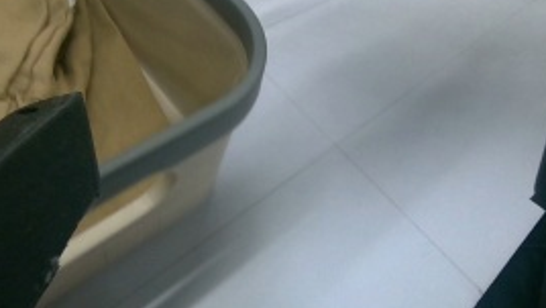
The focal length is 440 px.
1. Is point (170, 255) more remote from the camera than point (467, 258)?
no
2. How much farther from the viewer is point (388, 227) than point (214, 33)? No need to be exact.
5 centimetres
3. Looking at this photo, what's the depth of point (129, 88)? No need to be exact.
22 centimetres
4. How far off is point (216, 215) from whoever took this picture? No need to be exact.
21 centimetres
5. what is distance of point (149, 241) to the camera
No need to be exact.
19 centimetres
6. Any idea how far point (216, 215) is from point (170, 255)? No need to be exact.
3 centimetres
